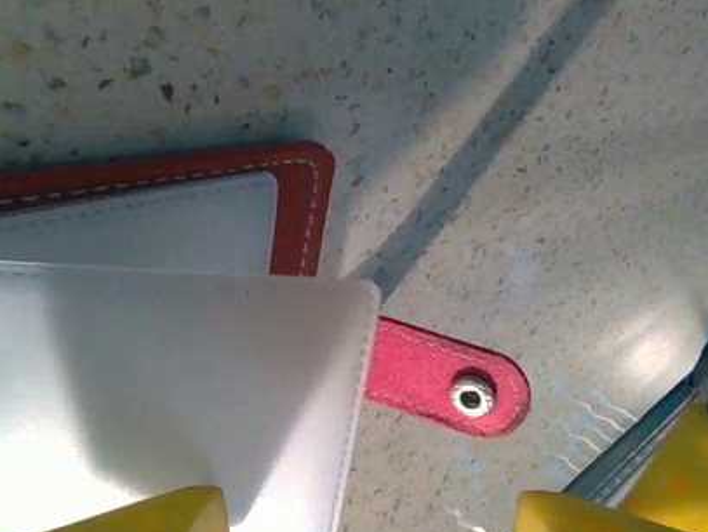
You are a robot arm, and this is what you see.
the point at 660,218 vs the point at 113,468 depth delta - 0.202 m
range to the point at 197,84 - 0.099 m
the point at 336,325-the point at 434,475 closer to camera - The point at 336,325
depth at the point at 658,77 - 0.222 m
